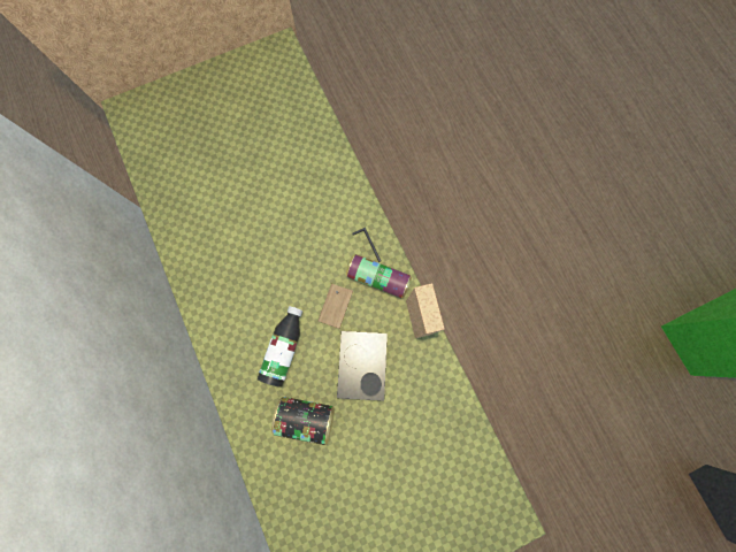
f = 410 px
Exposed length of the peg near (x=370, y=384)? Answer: Around 4.3cm.
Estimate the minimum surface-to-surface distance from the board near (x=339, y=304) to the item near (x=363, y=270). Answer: Around 2.4cm.
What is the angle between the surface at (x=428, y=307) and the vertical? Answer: Around 90°.
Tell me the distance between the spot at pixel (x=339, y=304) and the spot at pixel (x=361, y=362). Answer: Around 13.4cm.
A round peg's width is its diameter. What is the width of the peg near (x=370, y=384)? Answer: Around 4.1cm.
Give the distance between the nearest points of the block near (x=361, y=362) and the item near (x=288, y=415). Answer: Around 1.7cm.
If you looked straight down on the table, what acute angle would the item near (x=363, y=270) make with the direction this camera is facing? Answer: Around 69°.
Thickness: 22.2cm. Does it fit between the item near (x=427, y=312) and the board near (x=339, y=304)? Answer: Nope.
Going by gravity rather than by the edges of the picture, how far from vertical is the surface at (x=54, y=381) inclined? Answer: Around 0°.
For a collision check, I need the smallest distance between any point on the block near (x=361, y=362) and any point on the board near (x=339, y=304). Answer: Around 0.9cm.
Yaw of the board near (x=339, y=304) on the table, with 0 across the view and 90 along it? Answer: Around 71°.
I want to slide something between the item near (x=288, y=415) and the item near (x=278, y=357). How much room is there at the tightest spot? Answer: Around 1.9cm.
